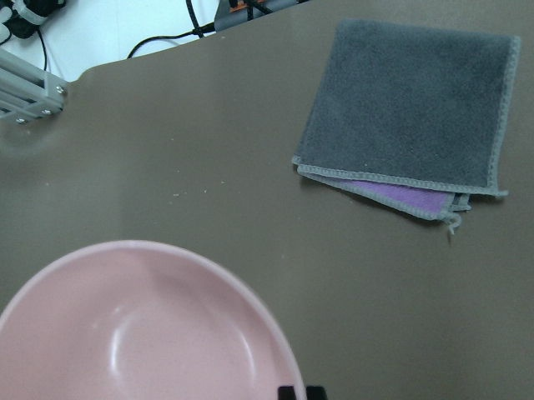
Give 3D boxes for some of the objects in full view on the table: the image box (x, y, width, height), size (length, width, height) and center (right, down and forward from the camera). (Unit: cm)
- gray cloth: [293, 20, 227, 175], [12.7, 11.4, 1.7], [9.5, -6.5, 26.6] cm

